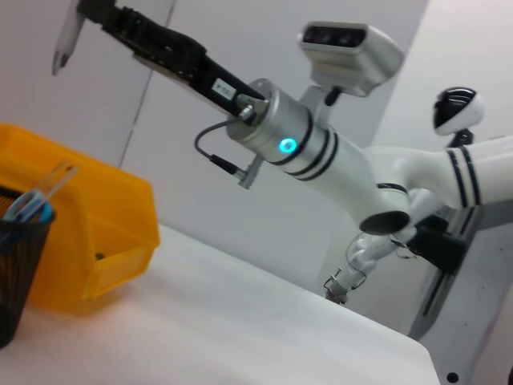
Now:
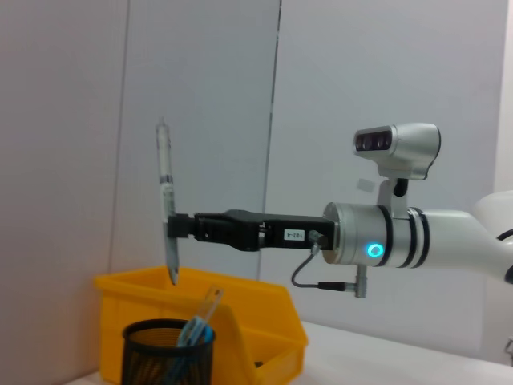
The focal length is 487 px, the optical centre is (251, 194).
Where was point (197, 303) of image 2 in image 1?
[41, 175]
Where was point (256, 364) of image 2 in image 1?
[97, 256]
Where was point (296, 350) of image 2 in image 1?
[145, 250]
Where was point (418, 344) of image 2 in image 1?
[261, 266]
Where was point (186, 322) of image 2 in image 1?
[21, 194]
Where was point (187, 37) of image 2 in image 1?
out of view
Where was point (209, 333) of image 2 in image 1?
[48, 212]
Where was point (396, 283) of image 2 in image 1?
[258, 206]
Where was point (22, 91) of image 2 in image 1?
out of view
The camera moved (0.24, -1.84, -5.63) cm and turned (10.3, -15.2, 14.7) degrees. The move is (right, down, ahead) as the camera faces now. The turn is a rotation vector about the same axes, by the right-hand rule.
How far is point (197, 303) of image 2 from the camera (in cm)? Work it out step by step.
In image 1: (41, 175)
Lens distortion: small
With the camera's turn undone = (41, 175) rotated by (-10.3, 15.2, -14.7) degrees = (191, 296)
Shift in y = 296 - 303 = -7 px, too small to triangulate
Depth ≈ 49.7 cm
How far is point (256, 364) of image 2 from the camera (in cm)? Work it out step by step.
In image 1: (97, 256)
Lens distortion: small
With the camera's turn undone = (97, 256) rotated by (-10.3, 15.2, -14.7) degrees = (258, 364)
Shift in x = 258 - 256 = 2 px, too small to triangulate
Depth ≈ 58.6 cm
